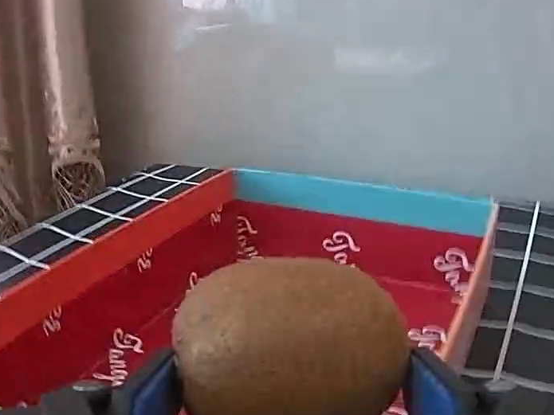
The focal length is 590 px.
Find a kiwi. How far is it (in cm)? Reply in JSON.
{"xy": [292, 352], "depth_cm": 10.5}
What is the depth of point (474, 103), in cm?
51.8
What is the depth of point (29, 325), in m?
0.250
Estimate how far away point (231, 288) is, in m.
0.114
